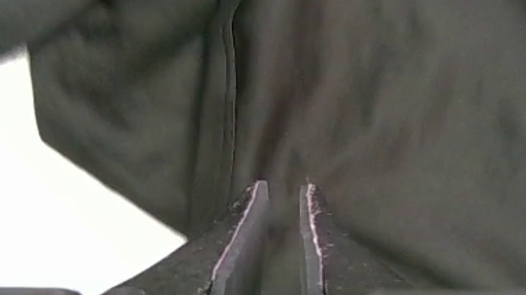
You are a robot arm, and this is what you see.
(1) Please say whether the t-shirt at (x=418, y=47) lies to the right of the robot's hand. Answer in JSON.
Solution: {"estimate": true}
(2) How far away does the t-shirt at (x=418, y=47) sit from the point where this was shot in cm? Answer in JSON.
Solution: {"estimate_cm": 22.9}
